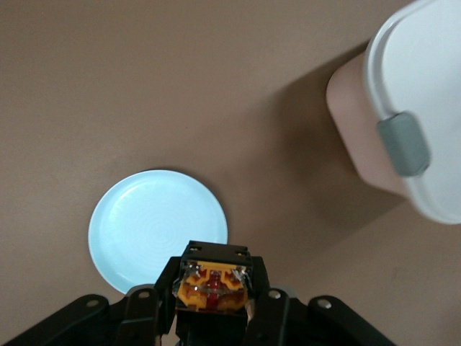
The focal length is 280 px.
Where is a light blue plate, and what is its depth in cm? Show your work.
Location: (144, 227)
Edges: (92, 257), (210, 191)
Size in the image = sqrt((210 - 92)**2 + (257 - 191)**2) = 135 px
Real size ~ 18.1 cm
Depth = focal length * real size / size in the image = 280 * 18.1 / 135 = 37.5 cm
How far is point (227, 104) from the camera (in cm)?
39.6
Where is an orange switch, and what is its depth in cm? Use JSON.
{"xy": [213, 285], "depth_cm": 12.5}
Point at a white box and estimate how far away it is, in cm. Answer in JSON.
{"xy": [421, 94], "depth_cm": 27.6}
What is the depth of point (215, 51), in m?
0.385
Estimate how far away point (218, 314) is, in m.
0.122
